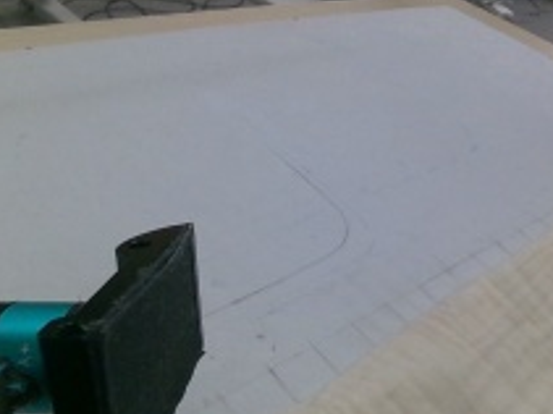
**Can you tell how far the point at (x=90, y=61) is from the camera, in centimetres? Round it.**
36 centimetres.

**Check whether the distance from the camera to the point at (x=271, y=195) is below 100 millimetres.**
No.

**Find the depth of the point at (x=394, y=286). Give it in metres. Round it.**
0.24 metres.

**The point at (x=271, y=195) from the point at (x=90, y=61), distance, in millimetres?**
157 millimetres.

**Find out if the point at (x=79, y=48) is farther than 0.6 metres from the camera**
No.

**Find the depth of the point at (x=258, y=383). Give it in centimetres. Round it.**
19 centimetres.

